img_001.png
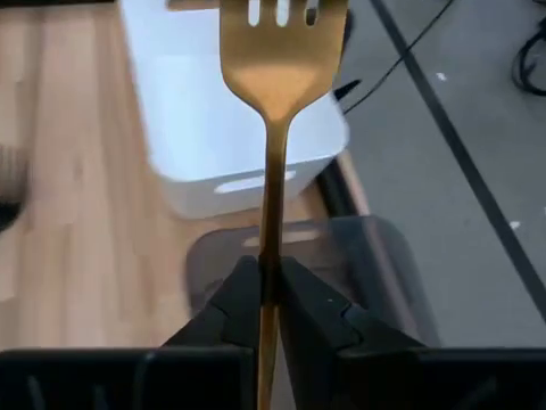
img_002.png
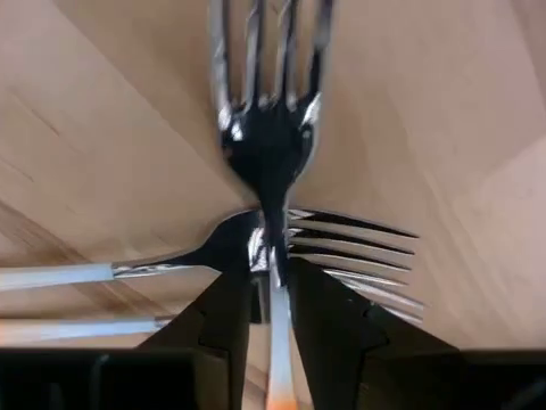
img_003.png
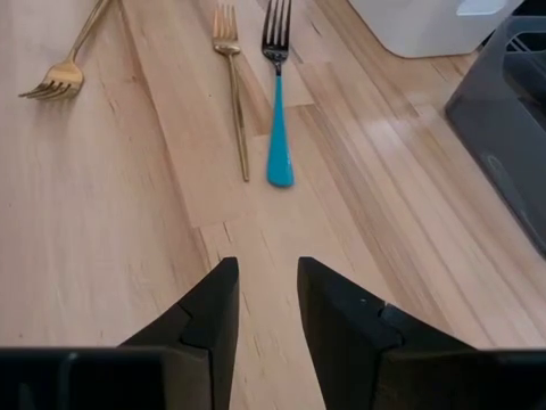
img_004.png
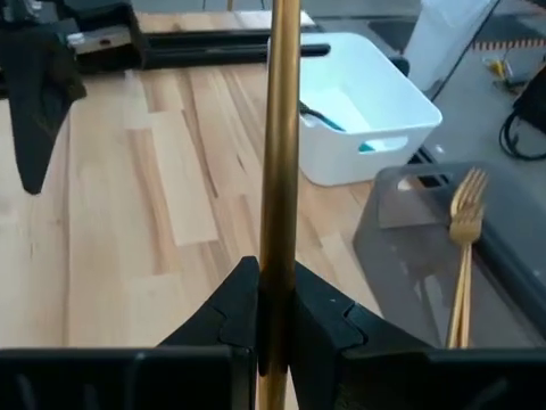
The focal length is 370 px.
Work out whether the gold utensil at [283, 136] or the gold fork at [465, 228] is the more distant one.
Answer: the gold fork
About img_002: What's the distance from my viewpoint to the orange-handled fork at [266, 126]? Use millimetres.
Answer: 84mm
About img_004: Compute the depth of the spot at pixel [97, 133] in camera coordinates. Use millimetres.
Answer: 416mm
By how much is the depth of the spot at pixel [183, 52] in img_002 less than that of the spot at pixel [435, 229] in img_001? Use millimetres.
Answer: 1235mm
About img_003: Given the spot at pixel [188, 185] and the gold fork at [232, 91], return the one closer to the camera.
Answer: the spot at pixel [188, 185]
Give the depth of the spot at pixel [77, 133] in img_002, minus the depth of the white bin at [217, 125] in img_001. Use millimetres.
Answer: -267mm
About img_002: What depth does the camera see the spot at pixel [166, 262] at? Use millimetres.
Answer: 100mm
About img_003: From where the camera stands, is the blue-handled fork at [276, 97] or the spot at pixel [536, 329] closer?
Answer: the spot at pixel [536, 329]
